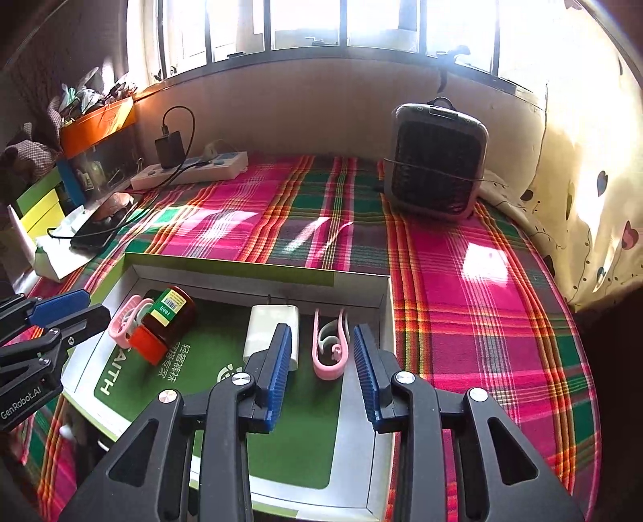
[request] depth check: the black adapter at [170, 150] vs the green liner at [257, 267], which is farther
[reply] the black adapter
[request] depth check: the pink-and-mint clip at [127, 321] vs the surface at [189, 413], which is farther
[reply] the pink-and-mint clip at [127, 321]
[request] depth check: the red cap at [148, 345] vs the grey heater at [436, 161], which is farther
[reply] the grey heater
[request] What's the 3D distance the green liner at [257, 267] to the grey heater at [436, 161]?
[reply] 21.2 cm
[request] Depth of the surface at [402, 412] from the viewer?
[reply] 6.6 cm
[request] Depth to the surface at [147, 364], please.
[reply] 14.3 cm
